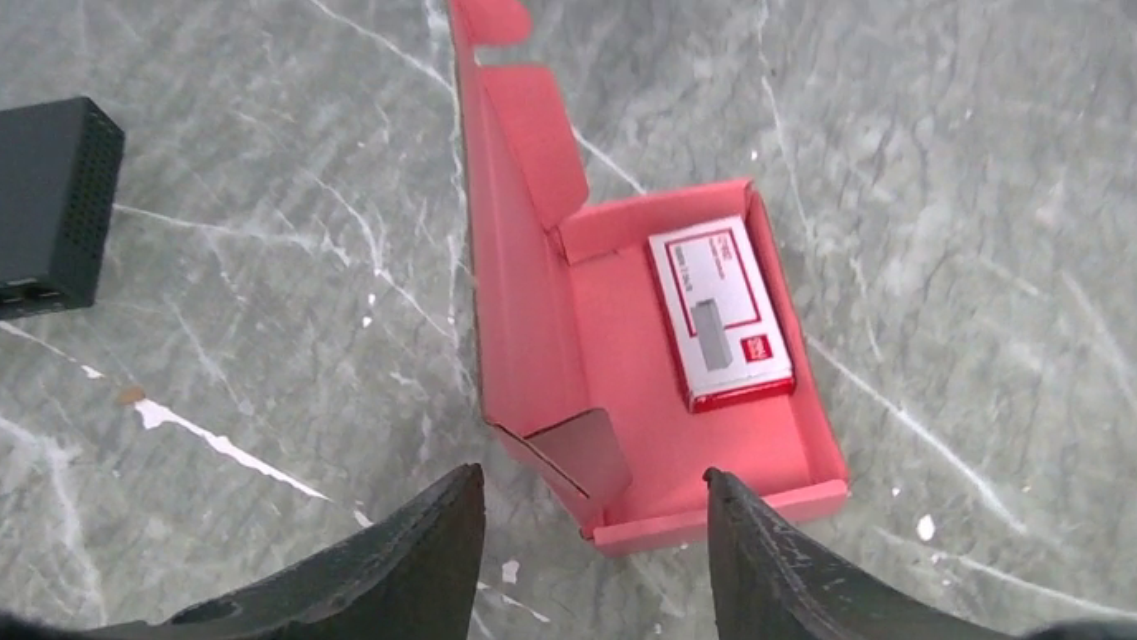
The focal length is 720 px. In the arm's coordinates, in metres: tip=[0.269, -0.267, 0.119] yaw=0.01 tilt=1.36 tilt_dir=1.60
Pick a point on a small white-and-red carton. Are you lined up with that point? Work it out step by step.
Small white-and-red carton: pixel (731, 346)
Spot straight below the gripper: (633, 589)
Error right in the picture ≈ 0.036 m
Error up in the picture ≈ 0.081 m
Picture right, in the arm's axes = (cos(yaw), sin(yaw)) = (cos(0.01), sin(0.01)) = (1.000, 0.010)
Picture up, in the arm's axes = (-sin(yaw), cos(yaw)) = (-0.010, 1.000)
Move = error right × picture right + error up × picture up = 0.036 × (1.000, 0.010) + 0.081 × (-0.010, 1.000) = (0.035, 0.081) m
Target = tip + move = (0.269, -0.267) + (0.035, 0.081) = (0.304, -0.186) m
Distance to move = √(0.035² + 0.081²) = 0.088 m
Lined up (within 0.02 m)? 0.088 ≥ 0.02, so no
